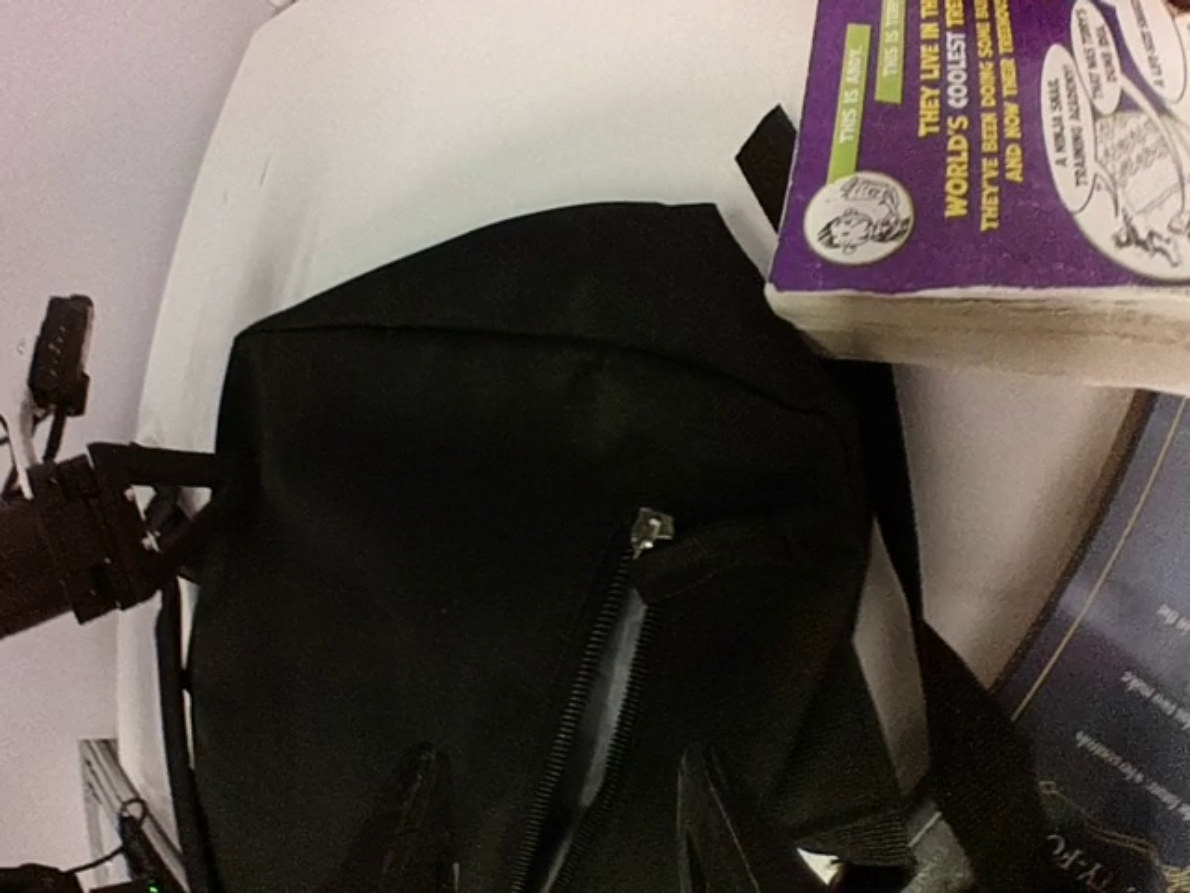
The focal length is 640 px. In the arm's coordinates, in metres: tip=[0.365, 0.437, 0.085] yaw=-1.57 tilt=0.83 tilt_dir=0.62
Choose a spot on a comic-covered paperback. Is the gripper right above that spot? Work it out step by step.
Comic-covered paperback: at (990, 203)
Spot straight below the gripper: (718, 703)
Offset right in the picture: about 0.070 m
Offset up in the picture: about 0.095 m
Picture right, in the arm's axes = (cos(yaw), sin(yaw)) = (cos(-1.57), sin(-1.57)) = (0.001, -1.000)
Picture up, in the arm's axes = (-sin(yaw), cos(yaw)) = (1.000, 0.001)
Move = offset right * picture right + offset up * picture up = 0.070 * (0.001, -1.000) + 0.095 * (1.000, 0.001) = (0.095, -0.070) m
Goal = tip + move = (0.365, 0.437) + (0.095, -0.070) = (0.460, 0.367) m
Length of the move = sqrt(0.095^2 + (-0.070)^2) = 0.118 m
Lined up (within 0.02 m)? 0.118 >= 0.02, so no
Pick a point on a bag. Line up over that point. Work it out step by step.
Bag: at (540, 547)
Spot straight below the gripper: (718, 703)
Offset right in the picture: about -0.050 m
Offset up in the picture: about 0.038 m
Picture right, in the arm's axes = (cos(yaw), sin(yaw)) = (cos(-1.57), sin(-1.57)) = (0.001, -1.000)
Picture up, in the arm's axes = (-sin(yaw), cos(yaw)) = (1.000, 0.001)
Move = offset right * picture right + offset up * picture up = -0.050 * (0.001, -1.000) + 0.038 * (1.000, 0.001) = (0.038, 0.050) m
Goal = tip + move = (0.365, 0.437) + (0.038, 0.050) = (0.403, 0.487) m
Length of the move = sqrt(0.038^2 + 0.050^2) = 0.063 m
Lined up already (within 0.02 m)? 0.063 >= 0.02, so no
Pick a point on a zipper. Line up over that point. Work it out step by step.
Zipper: at (651, 529)
Spot straight below the gripper: (718, 703)
Offset right in the picture: about -0.016 m
Offset up in the picture: about 0.042 m
Picture right, in the arm's axes = (cos(yaw), sin(yaw)) = (cos(-1.57), sin(-1.57)) = (0.001, -1.000)
Picture up, in the arm's axes = (-sin(yaw), cos(yaw)) = (1.000, 0.001)
Move = offset right * picture right + offset up * picture up = -0.016 * (0.001, -1.000) + 0.042 * (1.000, 0.001) = (0.042, 0.016) m
Goal = tip + move = (0.365, 0.437) + (0.042, 0.016) = (0.407, 0.453) m
Length of the move = sqrt(0.042^2 + 0.016^2) = 0.045 m
Lined up already (within 0.02 m)? 0.045 >= 0.02, so no
